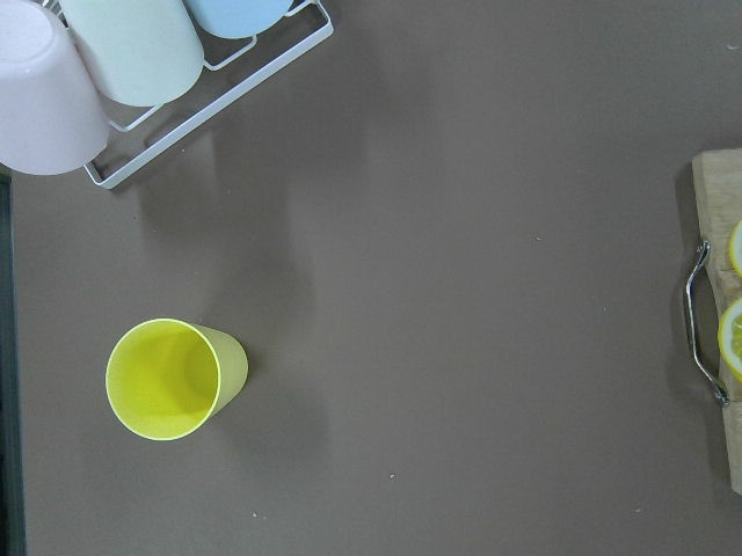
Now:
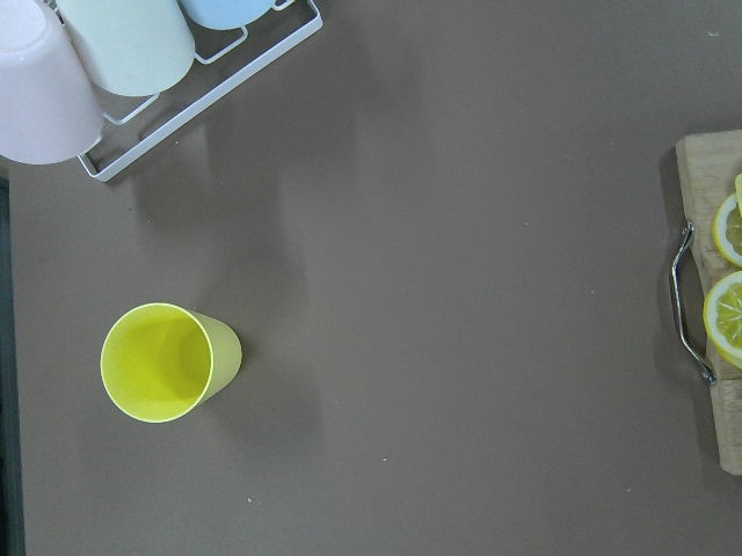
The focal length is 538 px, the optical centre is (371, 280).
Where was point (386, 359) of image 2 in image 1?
[395, 374]
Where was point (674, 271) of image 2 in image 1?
[688, 289]
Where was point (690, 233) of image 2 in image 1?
[705, 251]
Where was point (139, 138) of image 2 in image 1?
[145, 145]
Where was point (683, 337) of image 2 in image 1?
[696, 356]
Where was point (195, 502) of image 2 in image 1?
[199, 516]
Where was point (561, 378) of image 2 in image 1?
[572, 396]
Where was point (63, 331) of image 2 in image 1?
[66, 341]
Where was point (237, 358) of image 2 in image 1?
[243, 372]
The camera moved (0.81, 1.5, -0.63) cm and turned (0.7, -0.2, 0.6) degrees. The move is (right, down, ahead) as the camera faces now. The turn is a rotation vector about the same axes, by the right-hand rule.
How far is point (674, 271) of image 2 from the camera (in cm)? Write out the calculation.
Same point in image 1: (688, 289)
Lens distortion: small
With the camera's turn undone = (688, 289) rotated by (-0.7, 0.2, -0.6) degrees = (691, 292)
Shift in y = 292 − 271 = 21 px
Pixels from centre = 292 − 280 = 12 px
Depth = (focal length × move down − pixels from centre × move ahead) / shift = (538 × 1.5 − 12 × (-0.63)) / 21 = (807 − (-7.56)) / 21 = 814.56 / 21 = 38.8 cm
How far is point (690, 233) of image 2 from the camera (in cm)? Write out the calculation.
Same point in image 1: (705, 251)
Lens distortion: small
With the camera's turn undone = (705, 251) rotated by (-0.7, 0.2, -0.6) degrees = (707, 254)
Shift in y = 254 − 233 = 21 px
Pixels from centre = 254 − 280 = -26 px
Depth = (focal length × move down − pixels from centre × move ahead) / shift = (538 × 1.5 − (-26) × (-0.63)) / 21 = (807 − 16.38) / 21 = 790.62 / 21 = 37.6 cm
